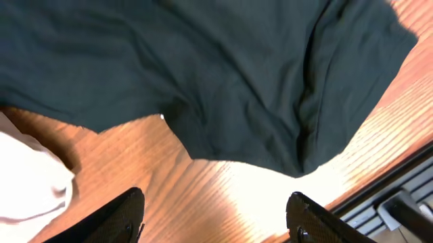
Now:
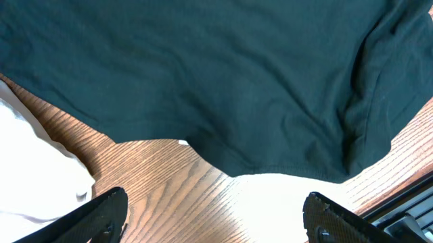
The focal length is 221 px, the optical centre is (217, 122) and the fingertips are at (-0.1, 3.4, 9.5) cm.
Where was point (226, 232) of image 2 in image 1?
[220, 218]
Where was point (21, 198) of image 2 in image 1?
out of view
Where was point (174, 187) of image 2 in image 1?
[162, 176]
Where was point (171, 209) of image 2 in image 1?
[160, 199]
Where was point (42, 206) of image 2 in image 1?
[18, 206]
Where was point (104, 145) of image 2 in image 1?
[81, 135]
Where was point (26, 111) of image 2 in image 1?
out of view
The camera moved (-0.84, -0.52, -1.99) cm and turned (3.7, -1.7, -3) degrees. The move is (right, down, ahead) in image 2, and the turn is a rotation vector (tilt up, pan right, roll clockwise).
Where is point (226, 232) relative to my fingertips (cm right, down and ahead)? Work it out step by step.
Match in image 1: (220, 218)
Lens distortion: small
Corrected for the turn = (220, 218) rotated by (-3.7, 1.7, 3) degrees = (221, 236)
Shift in x = 221 − 226 = -5 px, too small to triangulate
Depth by eye ≈ 30.8 cm
Right of the camera ≈ 1.4 cm
Down from the camera ≈ 15.6 cm
From the fingertips = (right, down, depth) − fingertips = (1.4, 15.6, 30.8) − (-0.1, 3.4, 9.5) = (1.5, 12.2, 21.3) cm
Would closing now pinch that exact spot? no
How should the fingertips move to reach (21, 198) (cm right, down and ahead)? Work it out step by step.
Match in image 1: out of view, so can't triangulate
Depth by eye ≈ 22.2 cm
Right of the camera ≈ -20.0 cm
Down from the camera ≈ 7.9 cm
From the fingertips = (right, down, depth) − fingertips = (-20.0, 7.9, 22.2) − (-0.1, 3.4, 9.5) = (-19.9, 4.5, 12.7) cm
Would closing now pinch that exact spot? no
